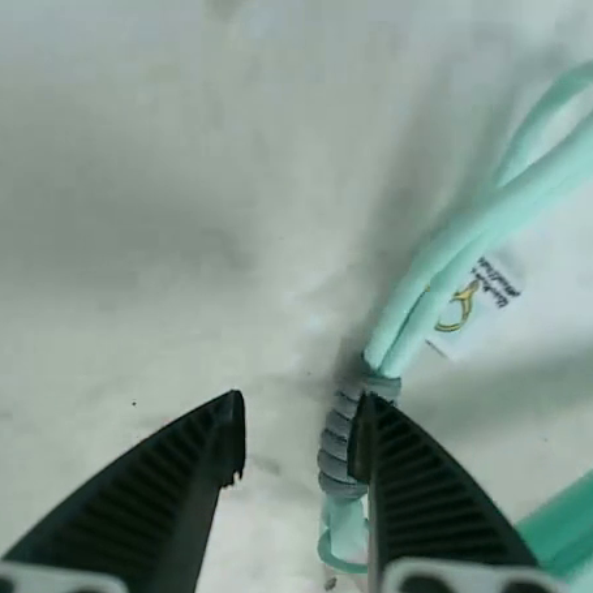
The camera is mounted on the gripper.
**How long is the small white tag from one end to the other?**
3.0 centimeters

**Is the small white tag's width bigger than 3 centimeters?**
No

**Could you estimate how far the small white tag is from the camera?**
17.0 centimeters

